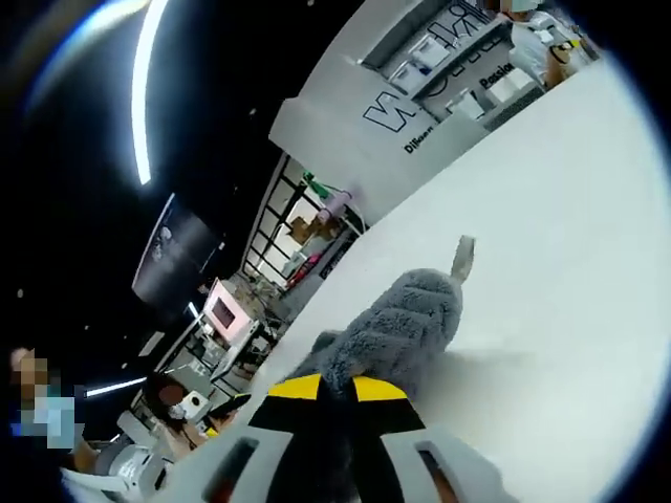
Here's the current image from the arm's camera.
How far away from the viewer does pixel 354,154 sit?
The camera is 2532 millimetres from pixel 354,154.

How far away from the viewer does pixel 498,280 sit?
The camera is 199 millimetres from pixel 498,280.

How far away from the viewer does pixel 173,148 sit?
The camera is 1733 millimetres from pixel 173,148.

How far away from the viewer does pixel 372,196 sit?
The camera is 2799 millimetres from pixel 372,196.

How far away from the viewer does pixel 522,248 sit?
The camera is 189 millimetres from pixel 522,248.

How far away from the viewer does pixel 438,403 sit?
The camera is 156 millimetres from pixel 438,403.

